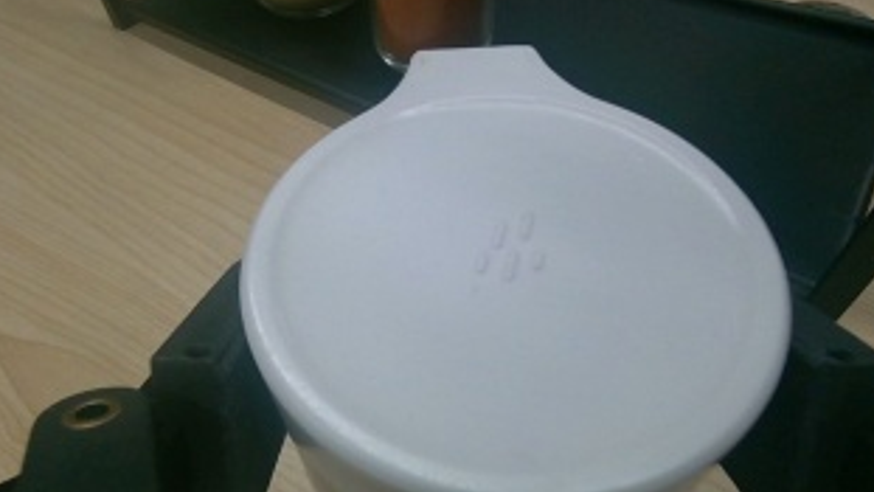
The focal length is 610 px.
- How far should the jaws open to grab the lid in meters?
- It measures about 0.064 m.
- If I'm looking through this camera, how far away is the lid in meters?
- Depth: 0.074 m.
